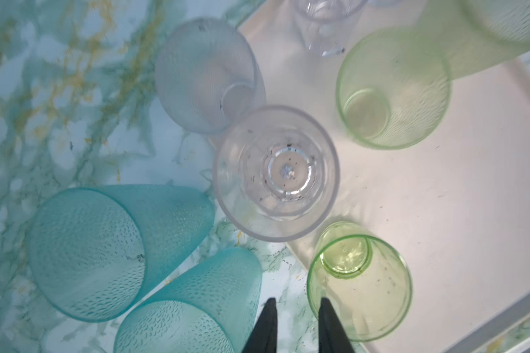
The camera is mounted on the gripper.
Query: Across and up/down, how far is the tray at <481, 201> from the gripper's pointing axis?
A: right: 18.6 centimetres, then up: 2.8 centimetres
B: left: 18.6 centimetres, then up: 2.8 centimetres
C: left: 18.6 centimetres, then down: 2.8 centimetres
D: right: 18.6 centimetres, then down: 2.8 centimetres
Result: D: right: 18.6 centimetres, then down: 2.8 centimetres
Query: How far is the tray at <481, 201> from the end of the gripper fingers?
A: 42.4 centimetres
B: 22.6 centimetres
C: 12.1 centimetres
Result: B: 22.6 centimetres
